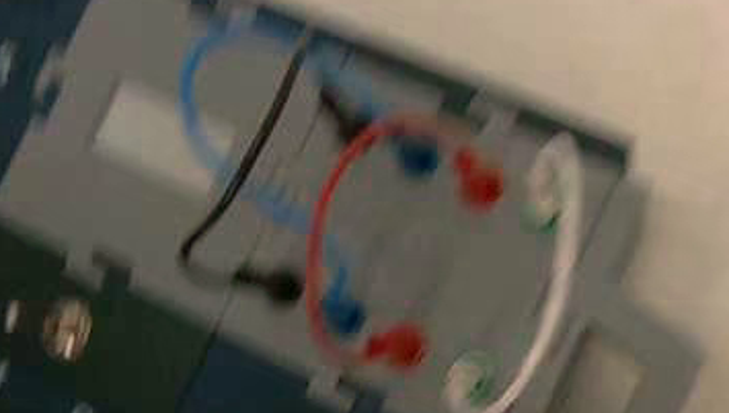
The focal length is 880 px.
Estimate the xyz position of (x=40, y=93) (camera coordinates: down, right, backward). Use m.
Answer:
(-0.039, -0.114, -0.337)

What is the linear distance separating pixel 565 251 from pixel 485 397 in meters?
0.052

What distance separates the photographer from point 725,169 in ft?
1.121

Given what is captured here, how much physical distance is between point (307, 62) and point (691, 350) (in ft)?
0.522

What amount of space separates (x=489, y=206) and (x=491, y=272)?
2.1 cm

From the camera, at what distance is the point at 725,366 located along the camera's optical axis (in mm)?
325

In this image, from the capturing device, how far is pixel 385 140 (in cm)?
29.4

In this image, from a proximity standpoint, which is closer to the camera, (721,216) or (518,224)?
(518,224)

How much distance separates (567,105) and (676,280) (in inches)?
3.40

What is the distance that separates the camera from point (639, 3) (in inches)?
14.41

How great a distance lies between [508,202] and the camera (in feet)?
0.911

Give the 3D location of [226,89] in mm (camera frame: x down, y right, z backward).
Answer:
(-39, -46, -316)

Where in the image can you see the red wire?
(315, 247)

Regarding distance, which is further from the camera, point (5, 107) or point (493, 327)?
point (5, 107)

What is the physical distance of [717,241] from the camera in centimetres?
33.7

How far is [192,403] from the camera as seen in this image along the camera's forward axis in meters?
0.295

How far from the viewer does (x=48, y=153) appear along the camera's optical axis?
33.1cm

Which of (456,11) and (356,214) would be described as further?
(456,11)
